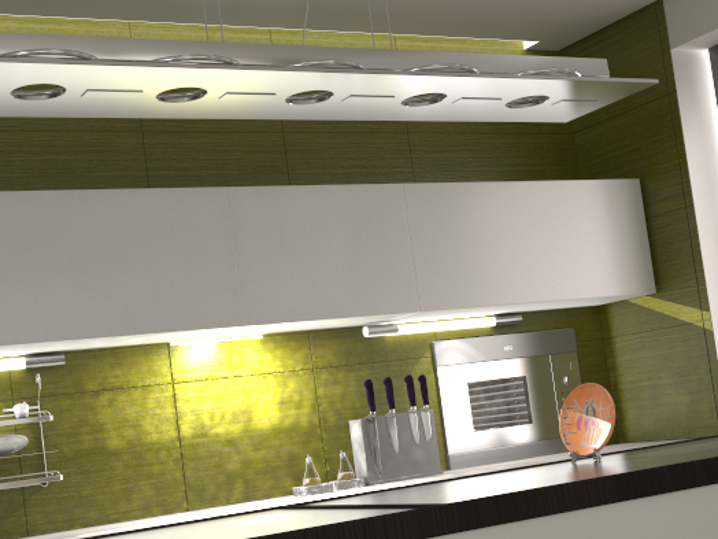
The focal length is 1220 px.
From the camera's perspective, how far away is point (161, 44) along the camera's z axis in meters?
2.36

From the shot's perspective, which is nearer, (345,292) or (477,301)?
(345,292)

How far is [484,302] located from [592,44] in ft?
4.21

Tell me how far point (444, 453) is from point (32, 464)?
1504 millimetres

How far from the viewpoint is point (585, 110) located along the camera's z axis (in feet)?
9.99

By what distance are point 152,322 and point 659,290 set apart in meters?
2.01

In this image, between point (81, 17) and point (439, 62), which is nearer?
point (439, 62)

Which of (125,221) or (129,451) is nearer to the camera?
(125,221)

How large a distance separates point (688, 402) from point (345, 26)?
1831 mm

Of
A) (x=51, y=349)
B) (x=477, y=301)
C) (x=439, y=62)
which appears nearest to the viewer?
(x=439, y=62)

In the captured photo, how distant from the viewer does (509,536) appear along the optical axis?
87.7 inches

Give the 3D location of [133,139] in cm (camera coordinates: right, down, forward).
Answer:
(-73, -42, 396)

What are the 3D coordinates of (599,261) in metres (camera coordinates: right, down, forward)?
(0.87, -0.03, 4.44)

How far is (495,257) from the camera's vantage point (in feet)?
13.8

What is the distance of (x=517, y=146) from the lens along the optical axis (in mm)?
4778

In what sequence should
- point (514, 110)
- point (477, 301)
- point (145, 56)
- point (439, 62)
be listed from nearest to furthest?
1. point (145, 56)
2. point (439, 62)
3. point (514, 110)
4. point (477, 301)

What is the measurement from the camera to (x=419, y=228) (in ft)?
13.3

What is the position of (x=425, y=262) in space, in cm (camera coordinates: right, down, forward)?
(22, -2, 405)

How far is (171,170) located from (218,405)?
787 mm

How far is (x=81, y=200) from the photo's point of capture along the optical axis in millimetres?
3478

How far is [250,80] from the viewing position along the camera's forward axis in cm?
239

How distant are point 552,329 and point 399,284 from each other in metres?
1.30

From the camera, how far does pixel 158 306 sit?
3.54m
